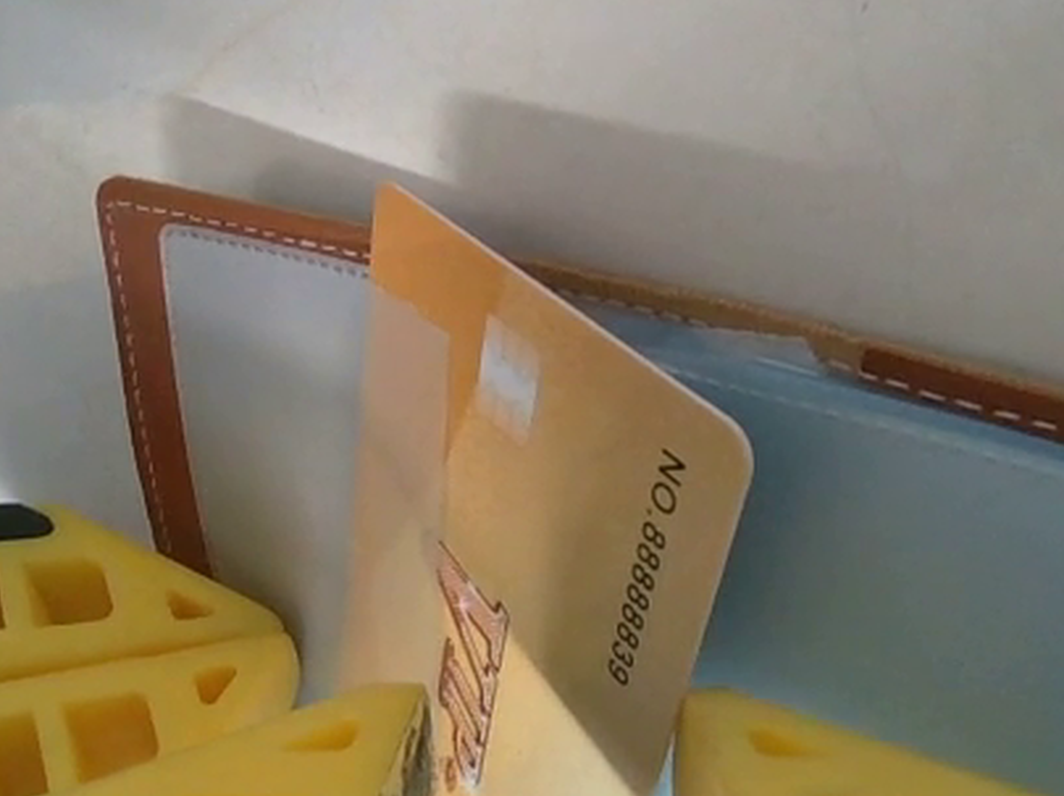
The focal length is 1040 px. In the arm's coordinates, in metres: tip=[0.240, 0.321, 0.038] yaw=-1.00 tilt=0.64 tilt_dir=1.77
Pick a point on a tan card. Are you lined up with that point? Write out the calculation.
Tan card: at (553, 492)
Spot straight below the gripper: (573, 715)
Gap right in the image ≈ -0.003 m
Gap up in the image ≈ 0.021 m
Image right, in the arm's axes = (cos(yaw), sin(yaw)) = (cos(-1.00), sin(-1.00)) = (0.540, -0.841)
Image up, in the arm's axes = (-sin(yaw), cos(yaw)) = (0.841, 0.540)
Move = gap right * image right + gap up * image up = -0.003 * (0.540, -0.841) + 0.021 * (0.841, 0.540) = (0.016, 0.014) m
Target = tip + move = (0.240, 0.321) + (0.016, 0.014) = (0.256, 0.335) m
Length of the move = sqrt(0.016^2 + 0.014^2) = 0.021 m
Lined up (within 0.02 m)? 0.021 >= 0.02, so no
